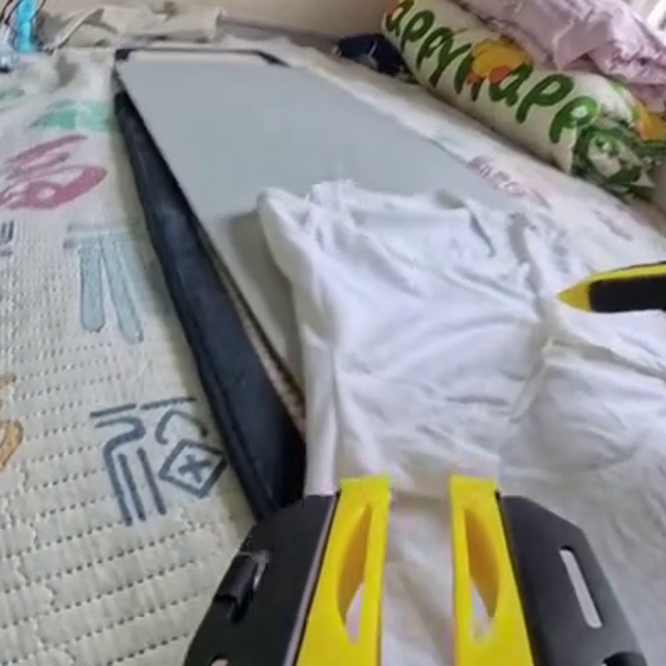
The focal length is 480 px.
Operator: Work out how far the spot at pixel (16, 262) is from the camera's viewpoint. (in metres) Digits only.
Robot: 0.370
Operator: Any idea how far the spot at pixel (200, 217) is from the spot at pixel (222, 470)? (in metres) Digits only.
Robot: 0.275
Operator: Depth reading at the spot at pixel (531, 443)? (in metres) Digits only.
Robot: 0.310
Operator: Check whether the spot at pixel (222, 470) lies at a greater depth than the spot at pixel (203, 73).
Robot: No.
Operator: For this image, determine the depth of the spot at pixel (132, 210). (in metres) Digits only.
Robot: 0.475
